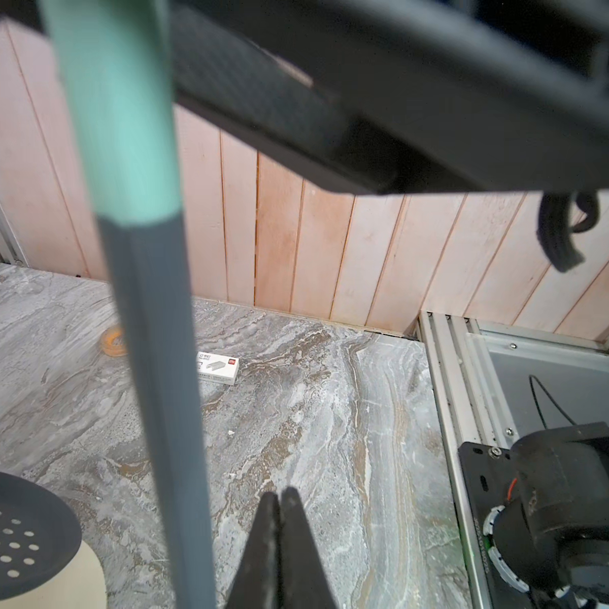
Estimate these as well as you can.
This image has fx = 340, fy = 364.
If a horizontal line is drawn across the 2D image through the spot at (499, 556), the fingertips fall above it.
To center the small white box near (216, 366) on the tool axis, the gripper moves 8 centimeters to the left and 17 centimeters down.
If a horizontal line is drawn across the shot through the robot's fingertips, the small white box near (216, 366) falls above it.
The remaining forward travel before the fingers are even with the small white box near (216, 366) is 29 centimeters.
